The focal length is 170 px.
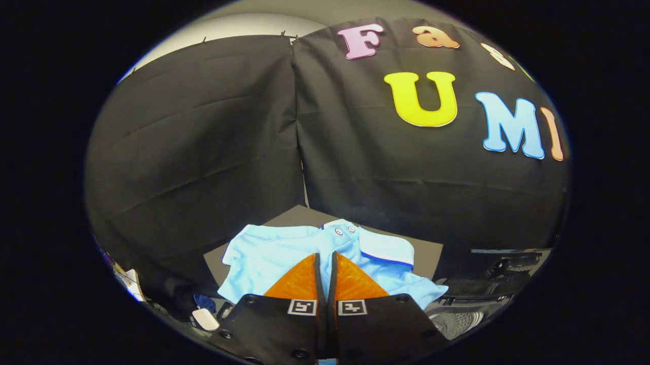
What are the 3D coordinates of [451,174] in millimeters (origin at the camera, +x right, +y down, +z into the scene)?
(547, -49, 569)

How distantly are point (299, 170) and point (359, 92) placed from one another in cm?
54.0

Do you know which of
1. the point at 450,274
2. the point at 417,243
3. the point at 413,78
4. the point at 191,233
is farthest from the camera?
the point at 450,274

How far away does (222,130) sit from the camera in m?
0.607

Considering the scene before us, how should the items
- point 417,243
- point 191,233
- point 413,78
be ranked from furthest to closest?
1. point 191,233
2. point 413,78
3. point 417,243

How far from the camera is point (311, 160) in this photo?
847mm

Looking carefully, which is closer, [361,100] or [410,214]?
[361,100]

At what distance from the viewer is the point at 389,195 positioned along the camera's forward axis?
779 millimetres

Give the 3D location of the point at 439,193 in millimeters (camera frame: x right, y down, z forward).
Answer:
(521, 52, 629)

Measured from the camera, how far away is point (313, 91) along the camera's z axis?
28.34 inches

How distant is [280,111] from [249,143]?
241 millimetres

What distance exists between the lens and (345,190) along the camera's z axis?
863mm

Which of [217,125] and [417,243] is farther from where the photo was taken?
[217,125]

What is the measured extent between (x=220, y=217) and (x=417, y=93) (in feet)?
3.617

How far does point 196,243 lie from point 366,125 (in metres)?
1.061

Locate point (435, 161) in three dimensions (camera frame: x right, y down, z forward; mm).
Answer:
(475, -113, 605)

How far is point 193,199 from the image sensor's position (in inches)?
22.84

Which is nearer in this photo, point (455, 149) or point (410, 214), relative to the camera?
point (455, 149)

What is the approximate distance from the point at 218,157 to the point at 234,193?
20.5 centimetres

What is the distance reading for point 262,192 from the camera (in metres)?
0.767

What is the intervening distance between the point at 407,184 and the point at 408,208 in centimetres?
14.6

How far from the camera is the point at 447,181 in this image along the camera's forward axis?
0.590m

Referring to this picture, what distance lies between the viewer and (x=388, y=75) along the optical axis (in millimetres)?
569
